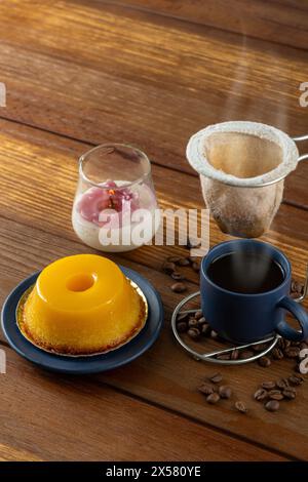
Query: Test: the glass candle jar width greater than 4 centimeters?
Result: Yes.
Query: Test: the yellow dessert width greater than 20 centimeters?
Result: No.
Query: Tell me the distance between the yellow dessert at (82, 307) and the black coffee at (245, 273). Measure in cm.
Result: 13.2
